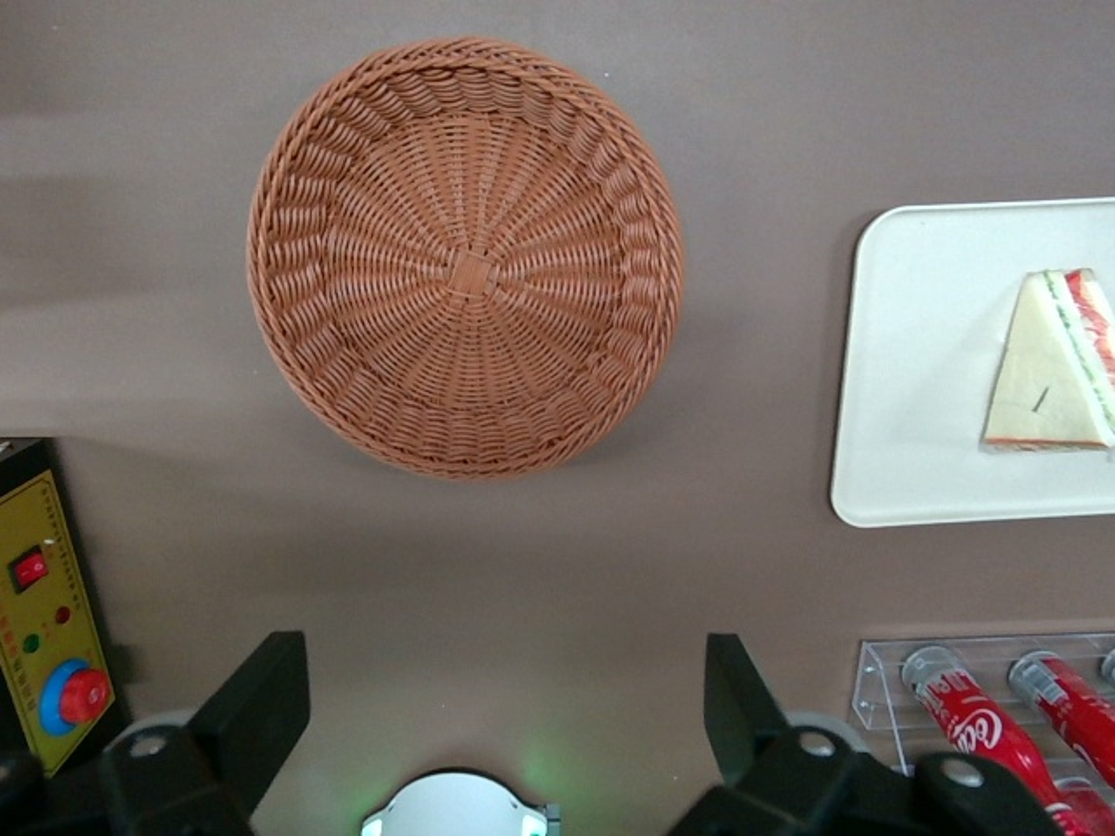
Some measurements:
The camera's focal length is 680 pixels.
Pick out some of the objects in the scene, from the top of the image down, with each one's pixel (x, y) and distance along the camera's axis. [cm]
1. brown wicker basket: [464, 256]; 49.5 cm
2. white rectangular tray: [936, 288]; 52.4 cm
3. sandwich: [1054, 387]; 49.2 cm
4. red soda bottle: [1044, 681]; 62.8 cm
5. yellow control box: [63, 702]; 54.8 cm
6. clear plastic bin: [887, 714]; 66.5 cm
7. red soda bottle: [973, 723]; 56.2 cm

